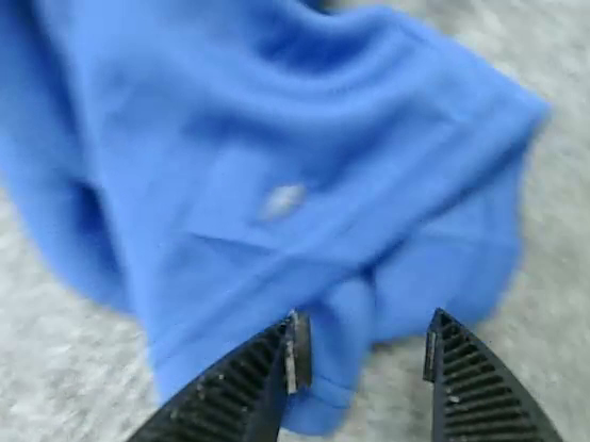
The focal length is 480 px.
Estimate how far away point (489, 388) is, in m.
0.10
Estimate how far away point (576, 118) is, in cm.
15.2
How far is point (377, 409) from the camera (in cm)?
14.4
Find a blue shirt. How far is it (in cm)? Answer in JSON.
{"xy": [351, 117], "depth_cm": 11.6}
